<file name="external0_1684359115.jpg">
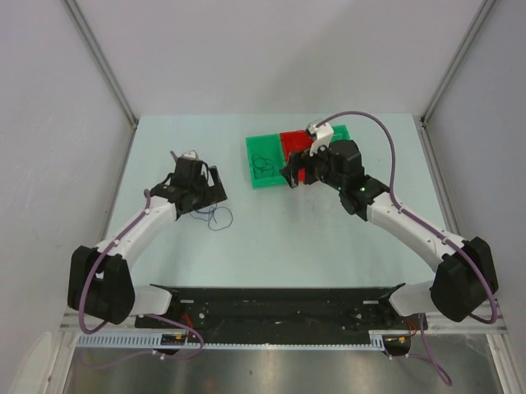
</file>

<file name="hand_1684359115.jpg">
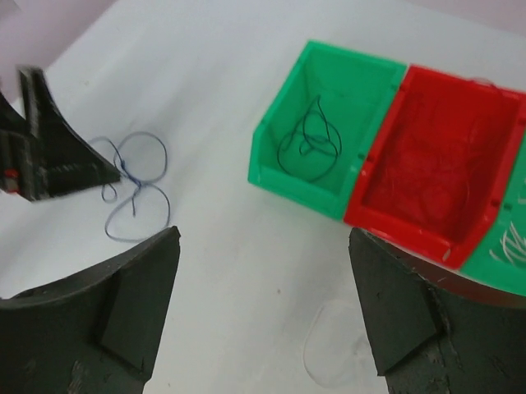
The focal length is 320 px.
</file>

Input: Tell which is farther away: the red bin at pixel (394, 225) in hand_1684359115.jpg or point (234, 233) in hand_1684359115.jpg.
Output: point (234, 233) in hand_1684359115.jpg
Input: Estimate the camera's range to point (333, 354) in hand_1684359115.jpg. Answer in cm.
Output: 33
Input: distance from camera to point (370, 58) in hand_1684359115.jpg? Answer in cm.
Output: 36
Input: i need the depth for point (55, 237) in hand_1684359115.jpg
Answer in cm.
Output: 45
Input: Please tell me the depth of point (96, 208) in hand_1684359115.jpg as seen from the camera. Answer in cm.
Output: 45
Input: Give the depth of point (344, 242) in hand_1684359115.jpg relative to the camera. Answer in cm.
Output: 37
